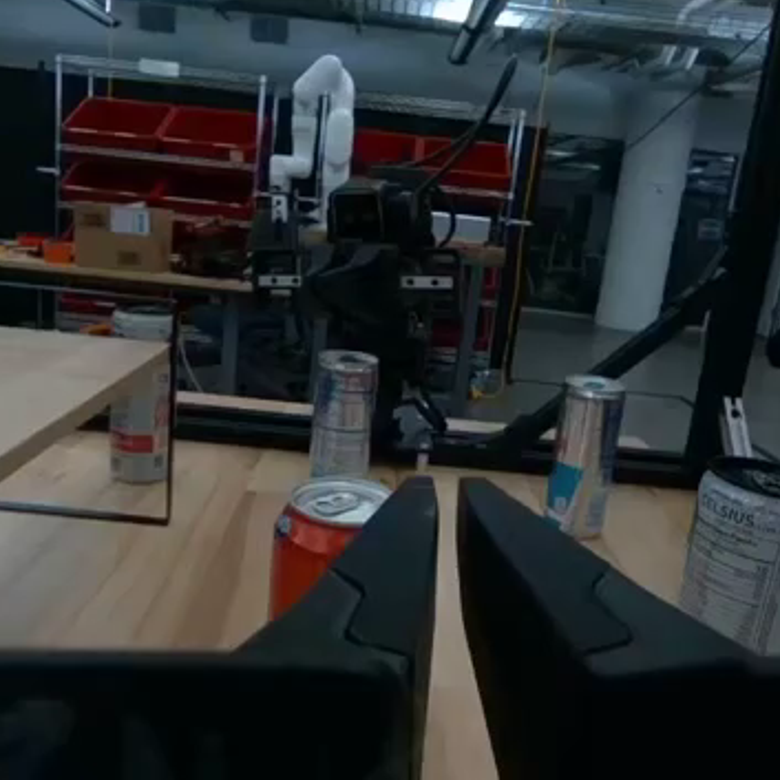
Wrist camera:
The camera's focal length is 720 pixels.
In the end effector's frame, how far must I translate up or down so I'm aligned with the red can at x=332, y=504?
down: 4.5 inches
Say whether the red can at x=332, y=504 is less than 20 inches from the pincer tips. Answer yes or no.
yes
